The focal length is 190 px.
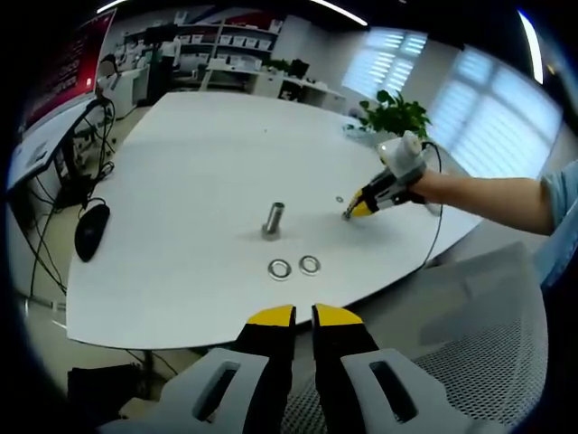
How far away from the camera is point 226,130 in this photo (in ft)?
1.77

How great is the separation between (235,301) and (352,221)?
0.30 meters

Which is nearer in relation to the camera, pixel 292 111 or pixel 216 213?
pixel 216 213

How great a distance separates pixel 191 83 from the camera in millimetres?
3025

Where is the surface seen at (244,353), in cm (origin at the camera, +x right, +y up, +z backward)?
(-2.2, -5.2, -6.0)

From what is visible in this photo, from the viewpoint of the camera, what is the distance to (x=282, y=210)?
0.28 meters

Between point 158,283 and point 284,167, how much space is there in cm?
39.3

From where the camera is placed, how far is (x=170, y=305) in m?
0.19

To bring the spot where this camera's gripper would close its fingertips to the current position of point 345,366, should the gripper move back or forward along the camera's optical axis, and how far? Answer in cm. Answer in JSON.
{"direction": "back", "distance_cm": 7.2}

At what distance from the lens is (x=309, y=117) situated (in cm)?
92.1

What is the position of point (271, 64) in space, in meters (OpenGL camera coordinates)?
(-0.524, 2.828, -2.607)

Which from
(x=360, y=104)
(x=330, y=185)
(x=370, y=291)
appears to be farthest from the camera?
(x=360, y=104)

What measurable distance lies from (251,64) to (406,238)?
3.54m

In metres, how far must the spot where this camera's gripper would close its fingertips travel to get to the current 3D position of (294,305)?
0.15

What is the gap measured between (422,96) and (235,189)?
3384mm

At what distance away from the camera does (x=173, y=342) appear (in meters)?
0.16

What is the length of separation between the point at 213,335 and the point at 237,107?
874 millimetres

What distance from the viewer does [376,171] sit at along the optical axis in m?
0.69

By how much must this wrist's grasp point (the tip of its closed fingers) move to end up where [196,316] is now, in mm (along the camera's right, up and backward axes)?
(-129, -71, -71)

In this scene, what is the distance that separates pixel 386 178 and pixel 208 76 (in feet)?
11.11

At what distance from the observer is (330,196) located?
1.510 ft

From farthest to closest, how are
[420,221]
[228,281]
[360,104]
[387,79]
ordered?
[387,79], [360,104], [420,221], [228,281]

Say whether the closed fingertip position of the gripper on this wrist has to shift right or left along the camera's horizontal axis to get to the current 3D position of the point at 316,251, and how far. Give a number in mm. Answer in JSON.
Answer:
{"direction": "right", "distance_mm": 31}

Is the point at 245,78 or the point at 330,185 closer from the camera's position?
the point at 330,185

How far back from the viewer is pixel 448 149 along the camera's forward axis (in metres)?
2.03

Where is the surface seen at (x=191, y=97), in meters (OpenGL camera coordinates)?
(-0.564, 0.640, -0.726)

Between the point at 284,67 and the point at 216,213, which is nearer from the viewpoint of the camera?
the point at 216,213
